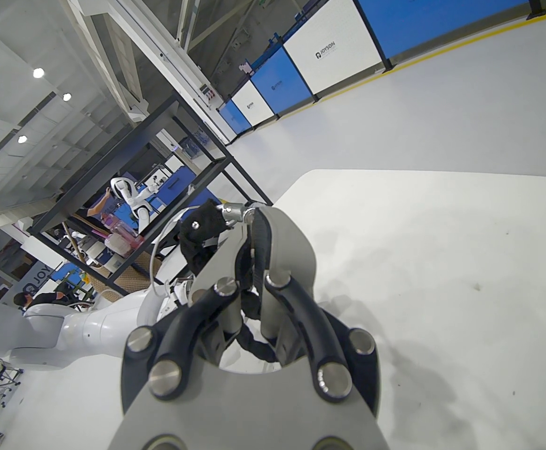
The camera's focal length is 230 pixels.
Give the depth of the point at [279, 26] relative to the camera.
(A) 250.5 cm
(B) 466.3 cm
B
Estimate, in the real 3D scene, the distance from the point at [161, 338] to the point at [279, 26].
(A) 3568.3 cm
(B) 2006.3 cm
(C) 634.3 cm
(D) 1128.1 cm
C
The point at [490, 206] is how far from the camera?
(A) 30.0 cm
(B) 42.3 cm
A
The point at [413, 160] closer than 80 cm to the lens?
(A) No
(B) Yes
A
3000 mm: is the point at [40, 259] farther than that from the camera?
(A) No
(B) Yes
B
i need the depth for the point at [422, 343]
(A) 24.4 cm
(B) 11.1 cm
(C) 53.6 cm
A
